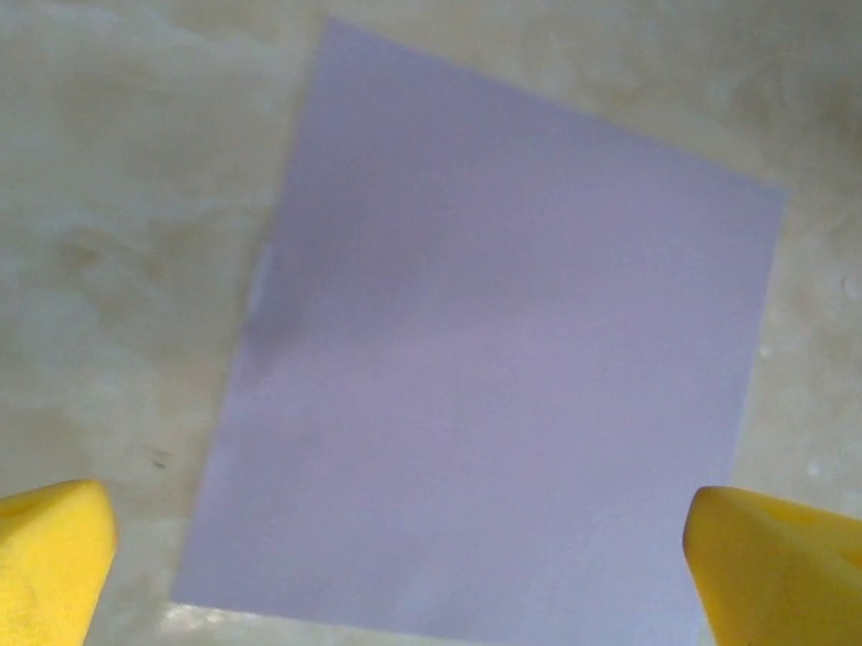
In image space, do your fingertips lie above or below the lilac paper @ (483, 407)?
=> Below
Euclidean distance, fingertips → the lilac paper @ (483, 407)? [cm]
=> About 11.2 cm
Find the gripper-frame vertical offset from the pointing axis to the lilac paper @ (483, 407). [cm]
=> Down: 4.9 cm
